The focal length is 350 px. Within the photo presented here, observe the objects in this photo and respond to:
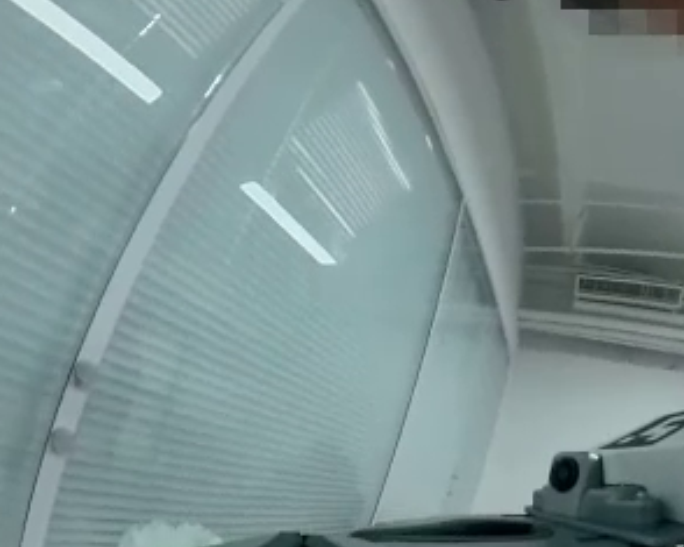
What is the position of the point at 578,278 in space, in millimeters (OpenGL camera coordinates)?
(2159, 54, -3014)

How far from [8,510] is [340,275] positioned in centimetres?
78.1

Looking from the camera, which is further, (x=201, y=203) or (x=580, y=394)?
(x=580, y=394)

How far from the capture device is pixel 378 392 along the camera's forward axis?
100.9cm

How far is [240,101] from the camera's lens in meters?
0.627

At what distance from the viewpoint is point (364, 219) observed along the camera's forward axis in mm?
944

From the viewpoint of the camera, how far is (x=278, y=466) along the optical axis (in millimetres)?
657

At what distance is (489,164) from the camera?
6.460 ft

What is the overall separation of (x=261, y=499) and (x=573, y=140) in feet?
9.438

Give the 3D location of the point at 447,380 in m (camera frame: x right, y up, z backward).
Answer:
(0.495, -0.472, -1.537)

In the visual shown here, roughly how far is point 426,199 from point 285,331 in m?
0.818

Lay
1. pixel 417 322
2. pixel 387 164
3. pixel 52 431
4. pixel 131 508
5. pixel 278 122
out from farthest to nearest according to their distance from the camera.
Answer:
pixel 417 322 > pixel 387 164 > pixel 278 122 > pixel 131 508 > pixel 52 431

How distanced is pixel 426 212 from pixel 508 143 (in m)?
1.664

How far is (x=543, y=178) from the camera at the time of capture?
8.800 feet

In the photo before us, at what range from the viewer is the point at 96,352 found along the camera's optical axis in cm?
39.2

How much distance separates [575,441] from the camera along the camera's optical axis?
8.345 feet

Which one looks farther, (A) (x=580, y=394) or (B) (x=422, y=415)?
(A) (x=580, y=394)

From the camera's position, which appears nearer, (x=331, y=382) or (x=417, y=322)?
(x=331, y=382)

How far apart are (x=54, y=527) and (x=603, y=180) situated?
3371 mm

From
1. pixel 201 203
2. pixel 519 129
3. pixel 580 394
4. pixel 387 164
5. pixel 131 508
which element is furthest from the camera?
pixel 580 394

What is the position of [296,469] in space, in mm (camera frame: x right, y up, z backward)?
(-98, -439, -703)

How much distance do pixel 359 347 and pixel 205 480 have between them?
528 mm

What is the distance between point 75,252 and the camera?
1.268 feet
